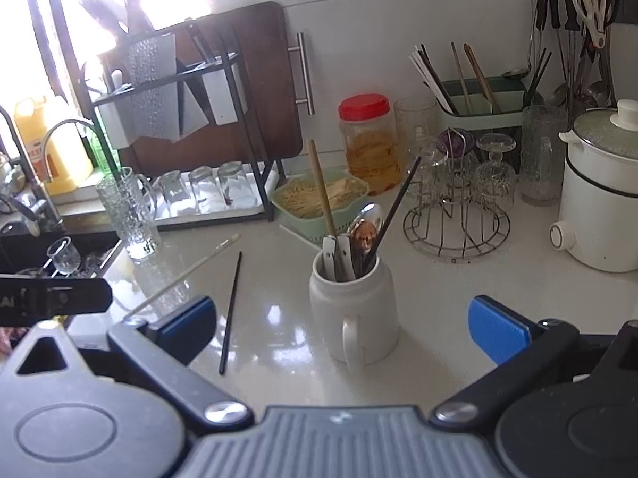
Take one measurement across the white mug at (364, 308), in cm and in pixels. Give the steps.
Real span ~ 8.6 cm
Endpoints: (313, 315), (395, 305)
Span in pixels = sqrt((395 - 313)**2 + (315 - 305)**2) = 83 px
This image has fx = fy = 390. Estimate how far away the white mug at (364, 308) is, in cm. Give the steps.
Depth = focal length * real span / span in pixels = 390 * 8.6 / 83 = 40.4 cm
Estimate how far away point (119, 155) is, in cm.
70.7
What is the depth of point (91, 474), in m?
0.04
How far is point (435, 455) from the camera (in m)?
0.05
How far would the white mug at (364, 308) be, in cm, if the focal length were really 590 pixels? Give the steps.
Depth = focal length * real span / span in pixels = 590 * 8.6 / 83 = 61.1 cm
